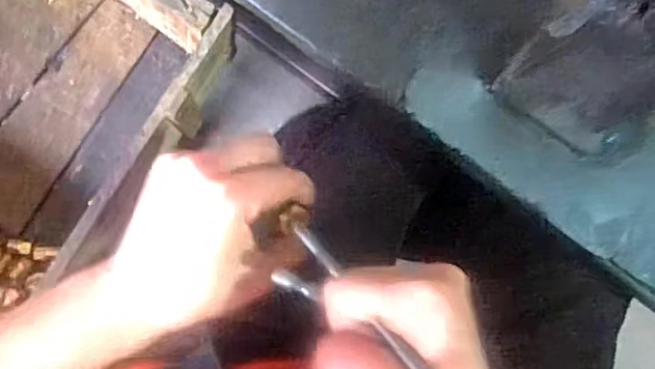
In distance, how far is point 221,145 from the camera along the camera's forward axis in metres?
0.967

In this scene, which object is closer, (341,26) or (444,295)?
(444,295)

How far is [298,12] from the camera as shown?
0.397 m

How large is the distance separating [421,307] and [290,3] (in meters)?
0.228

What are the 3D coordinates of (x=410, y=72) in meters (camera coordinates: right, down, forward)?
(0.055, -0.073, 0.402)

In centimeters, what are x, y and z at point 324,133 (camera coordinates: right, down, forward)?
(-0.2, -4.7, 56.9)

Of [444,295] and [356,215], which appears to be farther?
[356,215]

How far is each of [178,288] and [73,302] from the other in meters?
0.052

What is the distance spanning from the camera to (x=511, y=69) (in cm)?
40.3

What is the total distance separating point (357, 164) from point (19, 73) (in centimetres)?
31.7

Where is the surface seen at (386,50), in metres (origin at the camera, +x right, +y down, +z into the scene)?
(0.039, -0.087, 0.401)

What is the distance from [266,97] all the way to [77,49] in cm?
43.2

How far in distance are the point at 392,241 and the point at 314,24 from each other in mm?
231

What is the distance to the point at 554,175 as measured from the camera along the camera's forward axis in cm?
41.6

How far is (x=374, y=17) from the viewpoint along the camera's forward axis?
1.316 feet

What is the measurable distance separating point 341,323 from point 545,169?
21.6cm

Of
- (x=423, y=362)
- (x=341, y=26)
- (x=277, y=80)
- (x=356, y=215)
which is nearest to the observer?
(x=423, y=362)

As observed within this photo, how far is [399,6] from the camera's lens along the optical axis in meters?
0.404

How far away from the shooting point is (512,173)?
1.354ft

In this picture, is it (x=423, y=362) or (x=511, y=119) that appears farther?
(x=511, y=119)

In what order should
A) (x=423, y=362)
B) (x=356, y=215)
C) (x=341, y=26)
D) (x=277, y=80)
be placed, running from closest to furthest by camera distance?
(x=423, y=362), (x=341, y=26), (x=356, y=215), (x=277, y=80)

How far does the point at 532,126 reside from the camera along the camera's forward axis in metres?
0.414

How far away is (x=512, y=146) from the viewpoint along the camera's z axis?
0.413m
